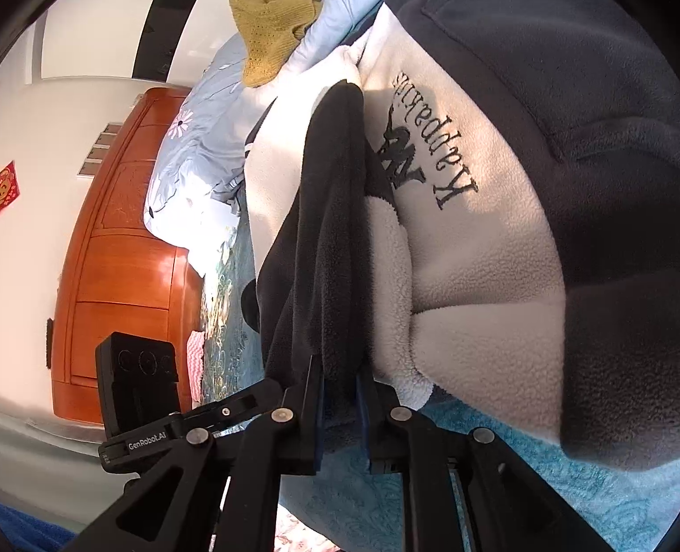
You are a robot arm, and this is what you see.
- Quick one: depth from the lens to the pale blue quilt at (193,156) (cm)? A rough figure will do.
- 53 cm
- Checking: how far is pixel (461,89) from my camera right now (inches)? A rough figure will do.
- 5 in
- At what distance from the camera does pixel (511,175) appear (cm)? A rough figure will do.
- 10 cm
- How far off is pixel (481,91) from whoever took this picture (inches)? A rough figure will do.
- 4 in
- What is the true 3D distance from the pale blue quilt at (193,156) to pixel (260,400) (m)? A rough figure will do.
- 0.61 m
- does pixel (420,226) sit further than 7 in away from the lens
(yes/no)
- no
